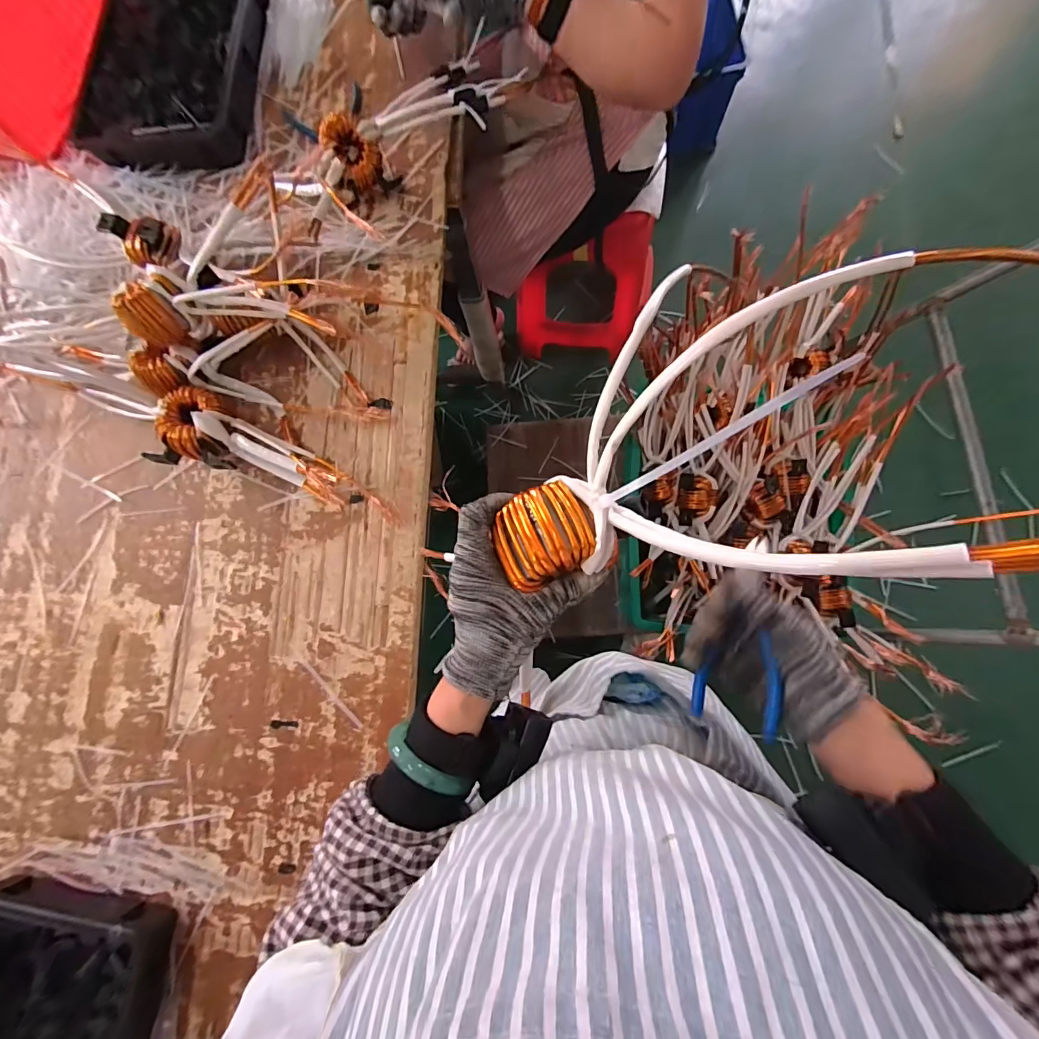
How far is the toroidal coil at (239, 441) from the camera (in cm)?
55.8
